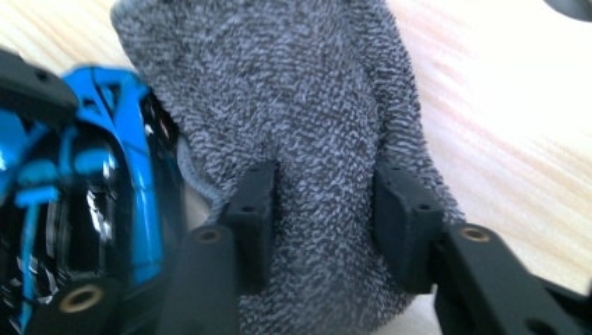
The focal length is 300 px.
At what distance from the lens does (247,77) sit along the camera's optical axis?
10.1cm

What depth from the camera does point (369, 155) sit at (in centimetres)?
9.6

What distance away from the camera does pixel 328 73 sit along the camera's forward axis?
0.099m

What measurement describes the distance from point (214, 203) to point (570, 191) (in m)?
0.143

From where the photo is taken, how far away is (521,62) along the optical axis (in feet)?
0.474

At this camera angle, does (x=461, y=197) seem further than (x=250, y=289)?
Yes

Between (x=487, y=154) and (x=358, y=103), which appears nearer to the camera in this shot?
(x=358, y=103)

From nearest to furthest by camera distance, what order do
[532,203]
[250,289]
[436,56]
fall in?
[250,289]
[532,203]
[436,56]

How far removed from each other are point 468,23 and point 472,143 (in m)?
0.066

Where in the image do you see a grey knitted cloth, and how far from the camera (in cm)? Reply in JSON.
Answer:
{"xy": [307, 105], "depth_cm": 9.7}

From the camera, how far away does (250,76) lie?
0.332 feet

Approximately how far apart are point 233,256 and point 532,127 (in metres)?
0.143

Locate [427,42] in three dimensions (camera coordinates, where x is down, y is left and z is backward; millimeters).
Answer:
(-61, -65, -147)

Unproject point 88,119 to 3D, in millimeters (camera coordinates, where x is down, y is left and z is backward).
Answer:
(-17, 75, -110)

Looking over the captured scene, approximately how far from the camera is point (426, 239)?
0.071 m

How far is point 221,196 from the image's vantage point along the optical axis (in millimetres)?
94

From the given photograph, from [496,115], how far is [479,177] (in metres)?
0.032

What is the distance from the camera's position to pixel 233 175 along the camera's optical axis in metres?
0.095
